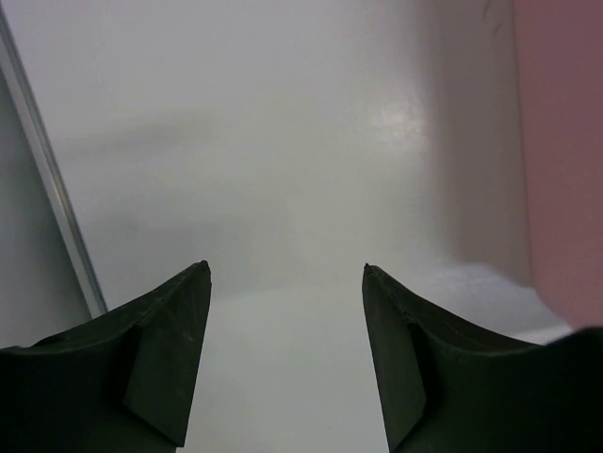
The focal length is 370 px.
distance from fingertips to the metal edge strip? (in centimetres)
27.8

